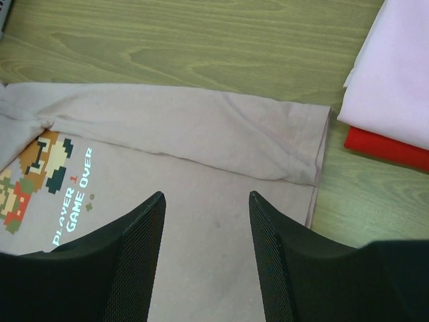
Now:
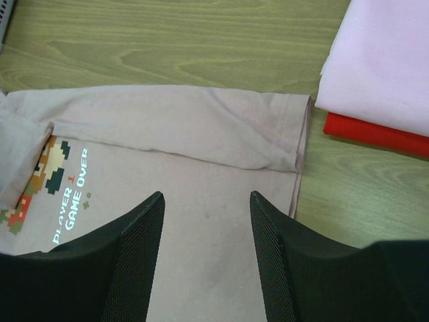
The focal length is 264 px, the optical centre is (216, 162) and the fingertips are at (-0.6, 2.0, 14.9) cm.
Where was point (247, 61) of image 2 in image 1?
[264, 67]
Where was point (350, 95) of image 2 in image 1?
[376, 111]
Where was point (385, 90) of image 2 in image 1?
[415, 108]
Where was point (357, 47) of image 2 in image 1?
[387, 62]
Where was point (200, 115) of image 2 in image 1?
[213, 121]
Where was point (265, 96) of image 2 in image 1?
[284, 105]
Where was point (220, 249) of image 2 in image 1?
[231, 260]
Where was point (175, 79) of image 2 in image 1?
[187, 81]
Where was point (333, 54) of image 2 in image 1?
[360, 66]
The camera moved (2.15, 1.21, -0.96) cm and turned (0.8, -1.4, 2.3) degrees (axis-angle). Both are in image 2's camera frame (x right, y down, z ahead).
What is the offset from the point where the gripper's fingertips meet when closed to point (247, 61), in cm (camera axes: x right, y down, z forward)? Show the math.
Same point in image 1: (264, 67)
Lens distortion: small
Corrected for the turn = (264, 67) rotated by (-0.8, 1.4, -2.3) degrees = (267, 69)
Disparity in x = 267 - 247 = 20 px
Pixels from centre = 267 - 216 = 51 px
Depth = (focal length * move right - pixels from centre * move ahead) / disparity = (264 * 2.15 - 51 * (-0.96)) / 20 = (567.6 - (-48.96)) / 20 = 616.56 / 20 = 30.8 cm
Right of the camera = (x - centre x) * depth / focal length = (247 - 216) * 30.8 / 264 = 3.6 cm
Down from the camera = (y - centre y) * depth / focal length = (61 - 162) * 30.8 / 264 = -11.8 cm
Offset = (right, down, depth) - fingertips = (3.6, -11.8, 30.8) - (-0.6, 2.0, 14.9) = (4.2, -13.8, 15.9) cm
Is that point where the fingertips would close? no
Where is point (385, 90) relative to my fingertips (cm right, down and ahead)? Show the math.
Same point in image 1: (415, 108)
Lens distortion: small
Corrected for the turn = (415, 108) rotated by (-0.8, 1.4, -2.3) degrees = (422, 103)
Disparity in x = 422 - 385 = 37 px
Pixels from centre = 422 - 216 = 206 px
Depth = (focal length * move right - pixels from centre * move ahead) / disparity = (264 * 2.15 - 206 * (-0.96)) / 37 = (567.6 - (-197.76)) / 37 = 765.36 / 37 = 20.7 cm
Right of the camera: about 13.5 cm
Down from the camera: about -5.7 cm
Offset = (right, down, depth) - fingertips = (13.5, -5.7, 20.7) - (-0.6, 2.0, 14.9) = (14.1, -7.7, 5.8) cm
Is that point where the fingertips would close? no
